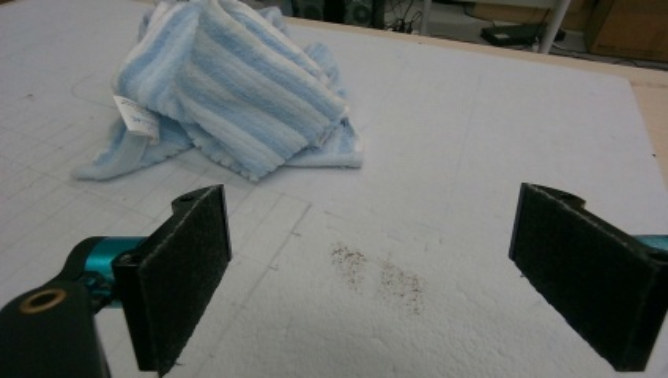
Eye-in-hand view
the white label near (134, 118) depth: 0.208 meters
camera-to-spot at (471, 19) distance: 2.136 meters
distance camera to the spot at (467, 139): 0.248 meters
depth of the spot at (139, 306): 0.061 meters
